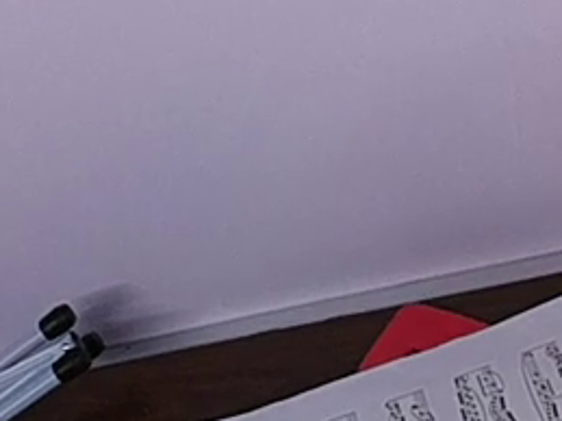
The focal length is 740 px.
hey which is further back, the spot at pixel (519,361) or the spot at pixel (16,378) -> The spot at pixel (16,378).
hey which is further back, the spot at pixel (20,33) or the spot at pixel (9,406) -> The spot at pixel (9,406).
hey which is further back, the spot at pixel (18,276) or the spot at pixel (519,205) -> The spot at pixel (18,276).
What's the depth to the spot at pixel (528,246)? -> 51.8 centimetres.
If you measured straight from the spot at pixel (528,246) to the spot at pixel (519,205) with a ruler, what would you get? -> 4.1 centimetres.
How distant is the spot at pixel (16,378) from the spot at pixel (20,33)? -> 25.0 centimetres.
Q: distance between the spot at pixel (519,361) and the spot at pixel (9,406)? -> 36.9 centimetres.
